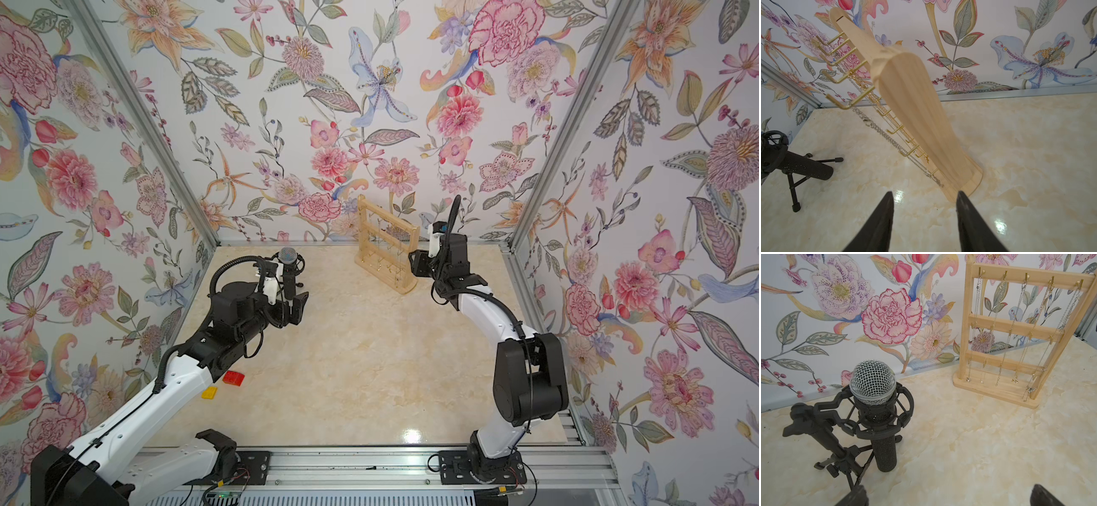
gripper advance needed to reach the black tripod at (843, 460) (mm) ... 134
